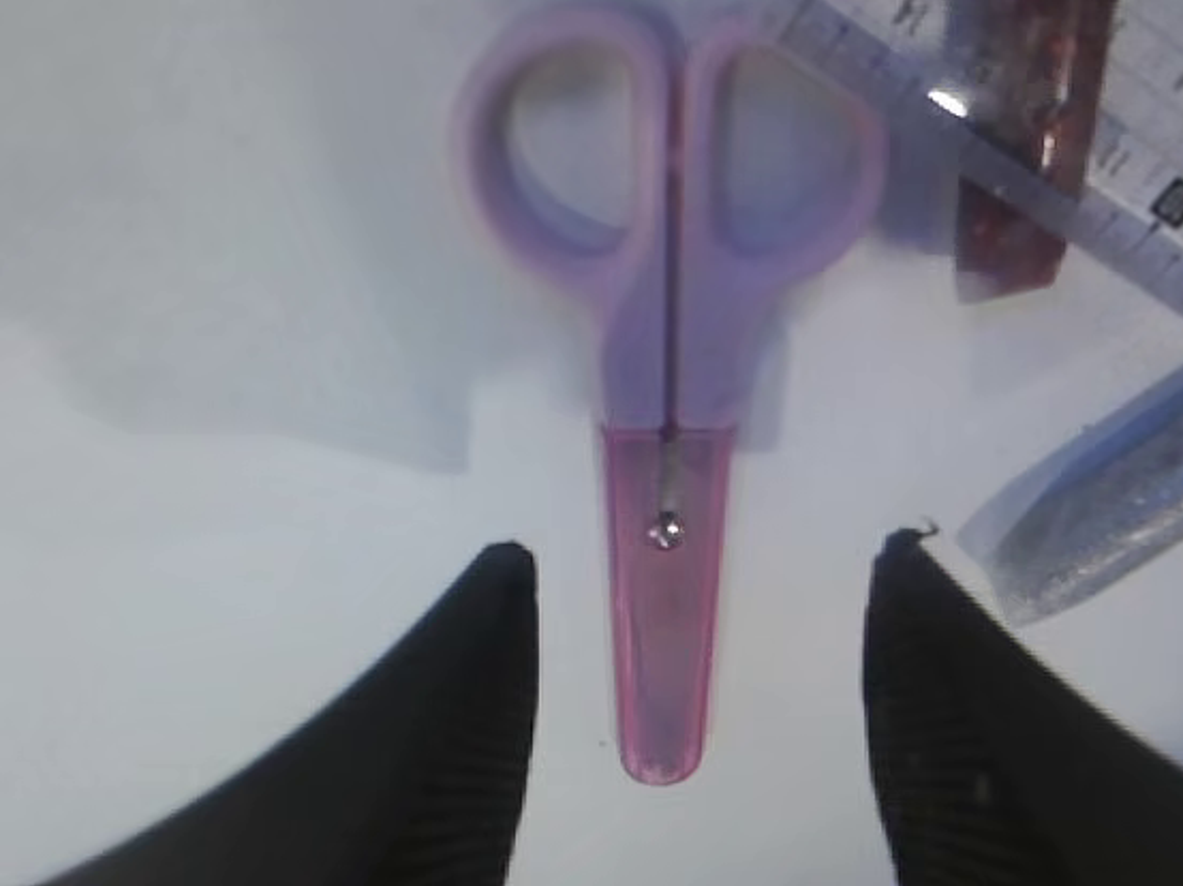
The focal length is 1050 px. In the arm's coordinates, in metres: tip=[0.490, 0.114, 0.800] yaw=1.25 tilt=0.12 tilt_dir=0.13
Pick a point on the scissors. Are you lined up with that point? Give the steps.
Scissors: at (666, 396)
Spot straight below the gripper: (693, 470)
Error right in the image ≈ -0.004 m
Error up in the image ≈ 0.012 m
Image right, in the arm's axes = (cos(yaw), sin(yaw)) = (cos(1.25), sin(1.25)) = (0.315, 0.949)
Image up, in the arm's axes = (-sin(yaw), cos(yaw)) = (-0.949, 0.315)
Move = error right × image right + error up × image up = -0.004 × (0.315, 0.949) + 0.012 × (-0.949, 0.315) = (-0.013, 0.000) m
Goal = tip + move = (0.490, 0.114) + (-0.013, 0.000) = (0.477, 0.114) m
Length of the move = √((-0.013)² + 0.000²) = 0.013 m
Lined up (within 0.02 m)? 0.013 < 0.02, so yes
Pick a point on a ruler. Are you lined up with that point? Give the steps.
Ruler: at (1025, 99)
Spot straight below the gripper: (693, 470)
Error right in the image ≈ 0.036 m
Error up in the image ≈ 0.054 m
Image right, in the arm's axes = (cos(yaw), sin(yaw)) = (cos(1.25), sin(1.25)) = (0.315, 0.949)
Image up, in the arm's axes = (-sin(yaw), cos(yaw)) = (-0.949, 0.315)
Move = error right × image right + error up × image up = 0.036 × (0.315, 0.949) + 0.054 × (-0.949, 0.315) = (-0.040, 0.051) m
Goal = tip + move = (0.490, 0.114) + (-0.040, 0.051) = (0.450, 0.165) m
Length of the move = √((-0.040)² + 0.051²) = 0.065 m
Lined up (within 0.02 m)? 0.065 ≥ 0.02, so no
